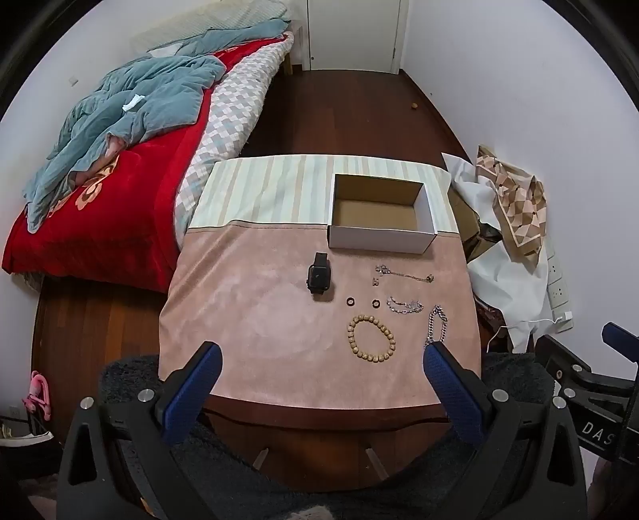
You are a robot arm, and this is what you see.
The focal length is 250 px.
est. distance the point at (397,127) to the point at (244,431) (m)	1.8
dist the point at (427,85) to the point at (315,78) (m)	1.0
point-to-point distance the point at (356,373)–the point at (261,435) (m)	0.6
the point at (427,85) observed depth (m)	1.3
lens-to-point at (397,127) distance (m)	1.3
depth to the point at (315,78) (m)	1.7
